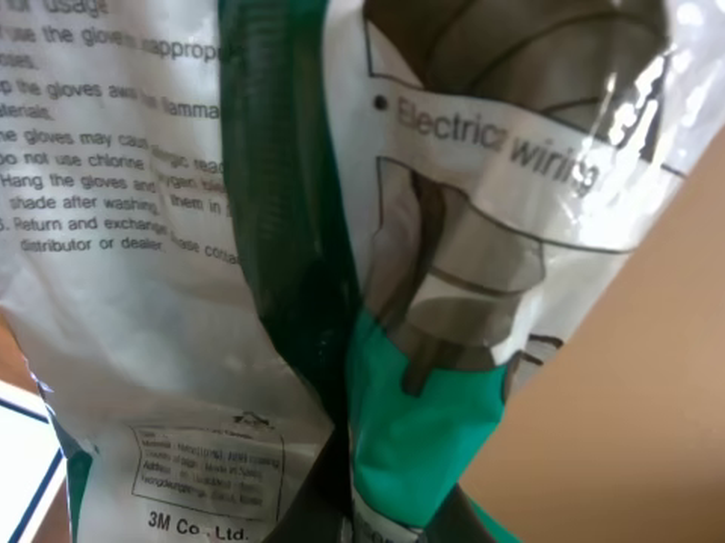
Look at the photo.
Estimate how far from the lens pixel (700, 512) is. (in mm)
506
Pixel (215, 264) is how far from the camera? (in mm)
87
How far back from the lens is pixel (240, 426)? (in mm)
105
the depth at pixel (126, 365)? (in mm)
98
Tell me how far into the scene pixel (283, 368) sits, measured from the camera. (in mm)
96
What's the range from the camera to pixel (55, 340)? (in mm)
96
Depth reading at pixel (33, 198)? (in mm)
83
